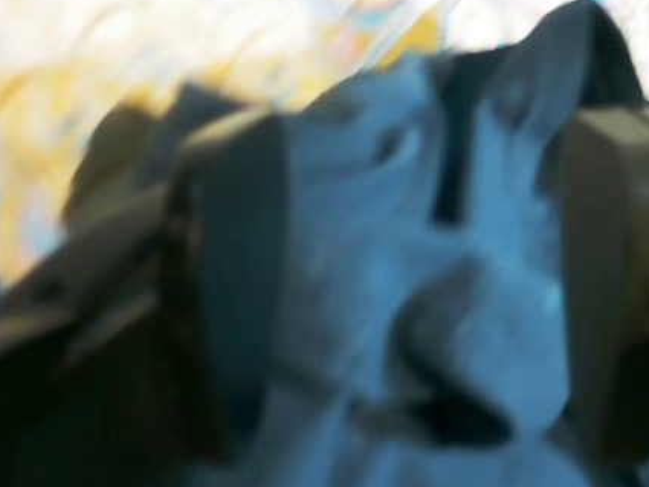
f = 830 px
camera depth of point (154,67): 22 centimeters
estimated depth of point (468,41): 29 centimeters
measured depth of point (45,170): 20 centimeters
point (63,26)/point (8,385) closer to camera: point (8,385)
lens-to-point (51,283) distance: 9 centimeters
